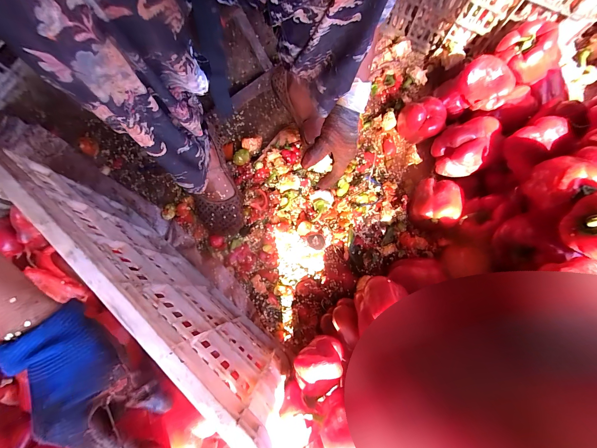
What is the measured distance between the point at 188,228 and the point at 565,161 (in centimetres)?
63.3

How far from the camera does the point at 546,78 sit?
20.93 inches

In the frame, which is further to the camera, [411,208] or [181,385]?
[411,208]

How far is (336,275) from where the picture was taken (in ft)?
1.65

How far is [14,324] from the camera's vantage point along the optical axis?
8.15 inches

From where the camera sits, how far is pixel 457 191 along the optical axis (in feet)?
1.58

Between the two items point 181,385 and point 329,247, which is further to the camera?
point 329,247

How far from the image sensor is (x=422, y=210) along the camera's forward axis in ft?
1.61

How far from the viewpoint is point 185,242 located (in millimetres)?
534

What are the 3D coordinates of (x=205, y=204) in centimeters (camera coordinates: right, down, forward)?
(-18.4, -3.8, 51.9)

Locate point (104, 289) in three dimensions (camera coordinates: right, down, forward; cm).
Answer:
(-16.7, 5.6, 22.6)

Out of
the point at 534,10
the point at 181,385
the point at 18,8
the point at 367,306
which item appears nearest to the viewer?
the point at 18,8

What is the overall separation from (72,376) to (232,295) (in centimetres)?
29.8

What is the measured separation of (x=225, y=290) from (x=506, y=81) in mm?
649

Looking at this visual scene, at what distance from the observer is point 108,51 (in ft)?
0.48

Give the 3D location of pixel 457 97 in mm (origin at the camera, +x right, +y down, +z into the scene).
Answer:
(314, -250, 519)

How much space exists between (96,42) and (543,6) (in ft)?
2.29

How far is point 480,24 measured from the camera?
54.0cm

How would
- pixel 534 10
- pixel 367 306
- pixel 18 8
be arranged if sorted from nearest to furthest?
pixel 18 8, pixel 367 306, pixel 534 10

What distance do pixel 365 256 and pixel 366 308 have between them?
0.395ft

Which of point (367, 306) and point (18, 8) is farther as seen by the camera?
point (367, 306)

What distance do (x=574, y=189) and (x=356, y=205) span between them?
0.30 metres

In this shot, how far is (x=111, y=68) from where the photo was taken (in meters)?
0.15
